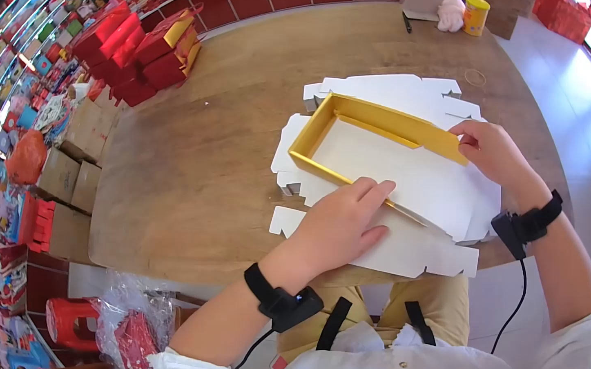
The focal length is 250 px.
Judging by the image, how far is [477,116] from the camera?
36.5cm

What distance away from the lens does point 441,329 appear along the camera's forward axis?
0.382 meters

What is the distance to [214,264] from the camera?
430 millimetres

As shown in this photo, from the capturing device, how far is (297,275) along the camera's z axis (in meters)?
0.256

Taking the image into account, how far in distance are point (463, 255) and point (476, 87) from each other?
397 mm

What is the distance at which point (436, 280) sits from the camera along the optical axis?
48.5cm

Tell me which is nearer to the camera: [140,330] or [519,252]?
[519,252]

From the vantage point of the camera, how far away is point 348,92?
1.485 feet

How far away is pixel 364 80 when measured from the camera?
1.501ft

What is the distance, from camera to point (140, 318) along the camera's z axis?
2.125 feet

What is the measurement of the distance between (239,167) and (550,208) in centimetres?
51.4

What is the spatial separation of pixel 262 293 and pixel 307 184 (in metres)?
0.195

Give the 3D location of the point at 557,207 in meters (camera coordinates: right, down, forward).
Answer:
(0.300, 0.019, 0.168)

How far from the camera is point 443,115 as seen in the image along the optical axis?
38.0 centimetres

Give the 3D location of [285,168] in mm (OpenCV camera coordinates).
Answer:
(-16, -26, 420)

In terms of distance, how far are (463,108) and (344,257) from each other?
1.182ft

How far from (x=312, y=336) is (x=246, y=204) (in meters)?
0.285

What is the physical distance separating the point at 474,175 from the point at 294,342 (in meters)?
0.451

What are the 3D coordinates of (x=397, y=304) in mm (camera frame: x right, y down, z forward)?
(232, 280, 502)
